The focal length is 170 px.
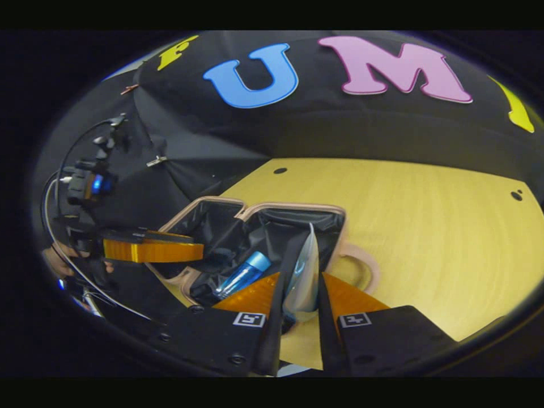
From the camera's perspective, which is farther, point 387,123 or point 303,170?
point 303,170

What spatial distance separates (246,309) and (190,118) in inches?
29.40

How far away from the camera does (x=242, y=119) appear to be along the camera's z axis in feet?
1.998

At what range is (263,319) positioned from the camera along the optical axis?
0.064 m

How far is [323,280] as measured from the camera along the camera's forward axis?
0.389 ft

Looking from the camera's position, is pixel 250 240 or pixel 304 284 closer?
pixel 304 284

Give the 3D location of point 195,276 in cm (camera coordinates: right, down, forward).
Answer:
(-16.4, 16.2, 29.4)

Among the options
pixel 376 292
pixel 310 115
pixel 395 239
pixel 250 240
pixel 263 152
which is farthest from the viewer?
pixel 263 152

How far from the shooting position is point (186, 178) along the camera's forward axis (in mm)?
719

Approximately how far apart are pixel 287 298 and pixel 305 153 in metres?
0.644

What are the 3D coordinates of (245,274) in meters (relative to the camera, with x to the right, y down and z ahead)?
(-0.050, 0.135, 0.270)

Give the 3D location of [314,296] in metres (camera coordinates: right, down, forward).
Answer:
(0.028, 0.074, 0.102)

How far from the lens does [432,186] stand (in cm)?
32.8

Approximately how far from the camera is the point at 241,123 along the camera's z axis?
62.3cm

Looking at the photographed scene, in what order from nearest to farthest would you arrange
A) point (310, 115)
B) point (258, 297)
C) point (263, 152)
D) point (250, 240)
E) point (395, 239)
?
1. point (258, 297)
2. point (395, 239)
3. point (250, 240)
4. point (310, 115)
5. point (263, 152)

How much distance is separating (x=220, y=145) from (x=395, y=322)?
773 mm

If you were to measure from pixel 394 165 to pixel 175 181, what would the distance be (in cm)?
90.7

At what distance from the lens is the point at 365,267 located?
24.7 centimetres

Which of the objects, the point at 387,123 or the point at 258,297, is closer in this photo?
the point at 258,297

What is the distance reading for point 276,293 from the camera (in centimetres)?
10.2

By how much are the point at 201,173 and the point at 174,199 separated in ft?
0.729

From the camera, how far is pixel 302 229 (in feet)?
1.140

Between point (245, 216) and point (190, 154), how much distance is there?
50.1 centimetres
